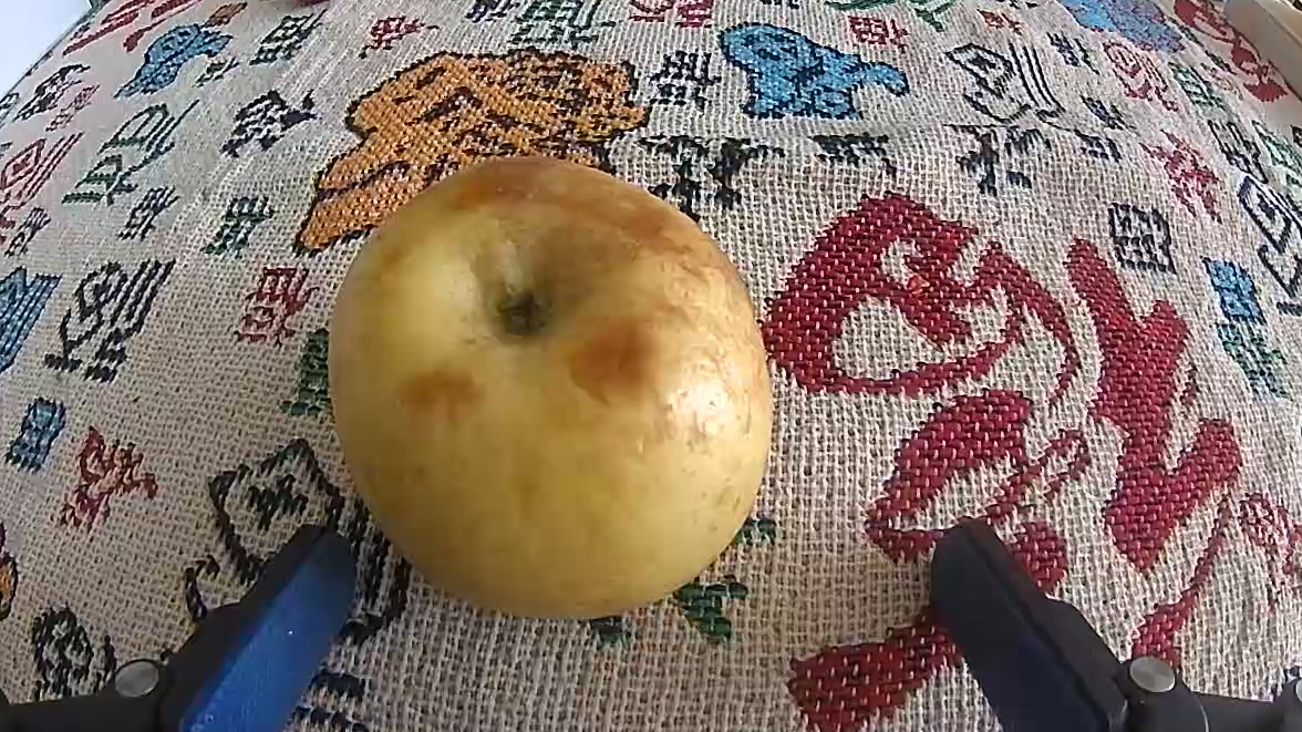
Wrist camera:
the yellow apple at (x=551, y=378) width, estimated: 6 centimeters
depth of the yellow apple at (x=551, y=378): 8 centimeters
